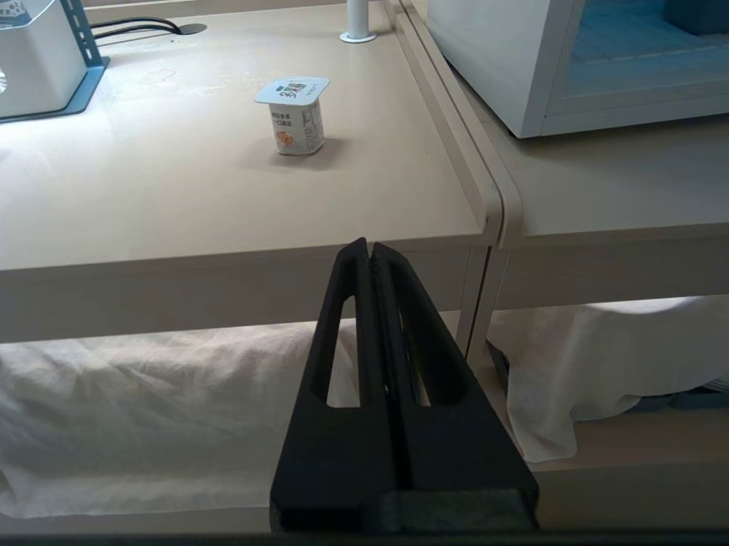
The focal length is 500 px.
The z-distance from the camera to point (59, 24) is 61.0cm.
The actual distance between point (623, 323) and point (244, 191) is close to 54.3cm.
In camera coordinates, point (244, 191) has a depth of 46.5cm.
The direct distance between point (59, 24) and point (244, 210) works out to 42.3cm.
Looking through the camera, point (244, 210) is about 44.3cm away.
In the comparison between point (150, 66) and point (26, 315), the closer to the camera is point (26, 315).
